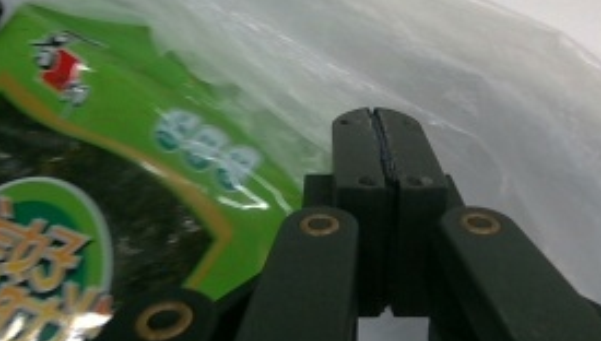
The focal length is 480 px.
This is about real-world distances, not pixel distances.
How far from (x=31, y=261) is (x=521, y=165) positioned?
11.8 cm

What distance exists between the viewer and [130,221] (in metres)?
0.119

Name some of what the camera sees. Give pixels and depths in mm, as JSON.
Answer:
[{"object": "packet", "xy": [22, 202], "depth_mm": 129}]

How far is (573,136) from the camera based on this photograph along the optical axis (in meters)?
0.098

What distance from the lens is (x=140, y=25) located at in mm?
142

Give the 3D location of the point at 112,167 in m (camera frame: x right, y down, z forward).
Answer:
(-0.047, -0.001, 0.124)

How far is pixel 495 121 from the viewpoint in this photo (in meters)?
0.104

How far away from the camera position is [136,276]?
0.379ft

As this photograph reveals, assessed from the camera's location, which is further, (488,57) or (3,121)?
(3,121)

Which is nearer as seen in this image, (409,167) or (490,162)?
(409,167)

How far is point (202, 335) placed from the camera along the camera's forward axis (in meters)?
0.055

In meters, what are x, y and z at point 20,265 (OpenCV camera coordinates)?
(-0.068, 0.023, 0.125)

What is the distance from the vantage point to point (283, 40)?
0.132m

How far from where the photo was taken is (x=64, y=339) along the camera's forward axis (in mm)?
117

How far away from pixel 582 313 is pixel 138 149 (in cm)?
10.3

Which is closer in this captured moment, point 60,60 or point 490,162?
point 490,162

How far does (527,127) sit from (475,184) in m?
0.017

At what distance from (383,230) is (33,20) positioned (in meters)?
0.119
